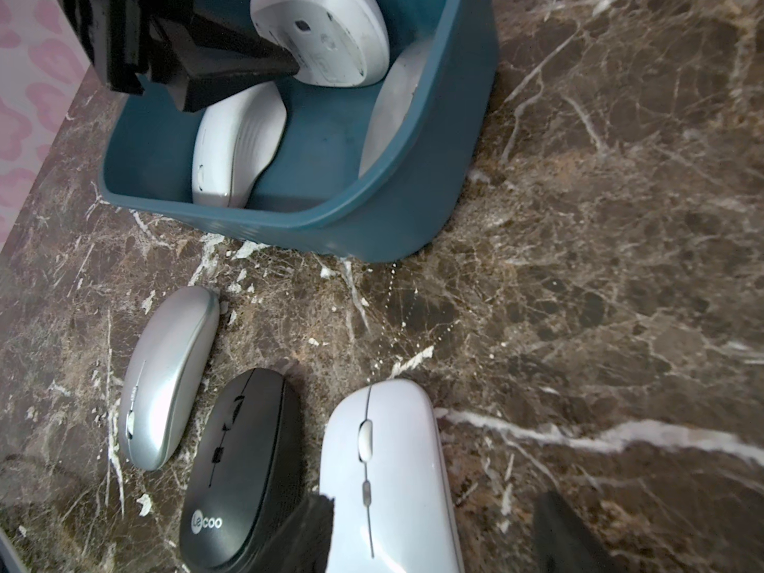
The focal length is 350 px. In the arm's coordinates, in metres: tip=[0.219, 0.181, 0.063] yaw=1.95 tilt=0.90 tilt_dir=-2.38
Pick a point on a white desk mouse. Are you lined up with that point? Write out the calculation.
White desk mouse: at (394, 564)
Where the gripper would land if it went straight down: (486, 496)
Error right in the image ≈ -0.027 m
Error up in the image ≈ -0.020 m
Image right, in the arm's axes = (cos(yaw), sin(yaw)) = (cos(1.95), sin(1.95)) = (-0.370, 0.929)
Image up, in the arm's axes = (-sin(yaw), cos(yaw)) = (-0.929, -0.370)
Move = error right × image right + error up × image up = -0.027 × (-0.370, 0.929) + (-0.020) × (-0.929, -0.370) = (0.029, -0.018) m
New position = tip + move = (0.219, 0.181) + (0.029, -0.018) = (0.248, 0.163) m
Distance to move = √(0.029² + (-0.018)²) = 0.034 m
Lined up (within 0.02 m)? 0.034 ≥ 0.02, so no
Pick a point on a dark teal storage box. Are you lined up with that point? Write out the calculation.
Dark teal storage box: at (317, 210)
Where the gripper would land if it went straight down: (486, 496)
Error right in the image ≈ -0.036 m
Error up in the image ≈ 0.090 m
Image right, in the arm's axes = (cos(yaw), sin(yaw)) = (cos(1.95), sin(1.95)) = (-0.370, 0.929)
Image up, in the arm's axes = (-sin(yaw), cos(yaw)) = (-0.929, -0.370)
Move = error right × image right + error up × image up = -0.036 × (-0.370, 0.929) + 0.090 × (-0.929, -0.370) = (-0.070, -0.067) m
New position = tip + move = (0.219, 0.181) + (-0.070, -0.067) = (0.149, 0.114) m
Distance to move = √((-0.070)² + (-0.067)²) = 0.097 m
Lined up (within 0.02 m)? 0.097 ≥ 0.02, so no
